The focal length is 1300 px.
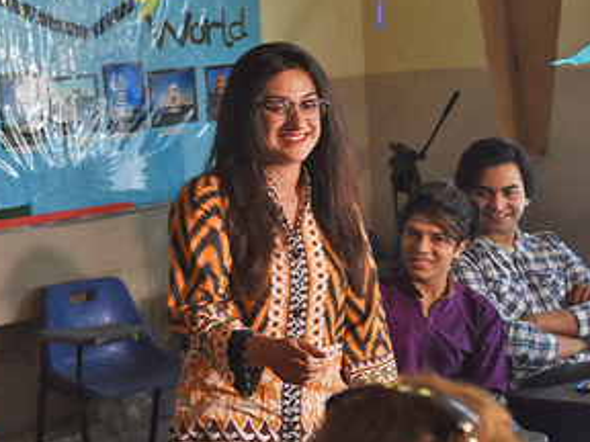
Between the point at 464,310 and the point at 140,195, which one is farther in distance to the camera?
the point at 140,195

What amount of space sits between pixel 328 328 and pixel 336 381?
124 millimetres

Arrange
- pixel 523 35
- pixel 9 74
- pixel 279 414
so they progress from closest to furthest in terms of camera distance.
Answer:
1. pixel 279 414
2. pixel 9 74
3. pixel 523 35

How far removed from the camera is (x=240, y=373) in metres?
2.34

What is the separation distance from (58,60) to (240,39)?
881 millimetres

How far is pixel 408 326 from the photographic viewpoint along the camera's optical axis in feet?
10.9

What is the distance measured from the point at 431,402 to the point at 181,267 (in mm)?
1426

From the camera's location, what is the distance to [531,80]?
5485 millimetres

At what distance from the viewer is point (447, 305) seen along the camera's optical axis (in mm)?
3381

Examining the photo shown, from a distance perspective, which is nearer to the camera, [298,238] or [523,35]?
[298,238]

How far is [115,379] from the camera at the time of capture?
15.1 feet

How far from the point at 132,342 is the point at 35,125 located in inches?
35.7

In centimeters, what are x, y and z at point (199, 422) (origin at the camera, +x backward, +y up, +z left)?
(-245, -38, 18)

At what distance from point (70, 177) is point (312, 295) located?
98.5 inches

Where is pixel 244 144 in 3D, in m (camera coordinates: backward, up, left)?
(-2.52, 0.15, 0.10)

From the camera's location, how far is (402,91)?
18.9 feet

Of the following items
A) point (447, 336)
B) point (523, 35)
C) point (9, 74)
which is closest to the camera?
point (447, 336)

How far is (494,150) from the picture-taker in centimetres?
398

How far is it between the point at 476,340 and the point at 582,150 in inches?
80.8

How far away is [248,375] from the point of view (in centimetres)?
233

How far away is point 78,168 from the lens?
4.87 metres

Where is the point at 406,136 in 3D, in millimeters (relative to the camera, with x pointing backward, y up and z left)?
(-5785, 372, -487)

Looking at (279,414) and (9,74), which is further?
(9,74)
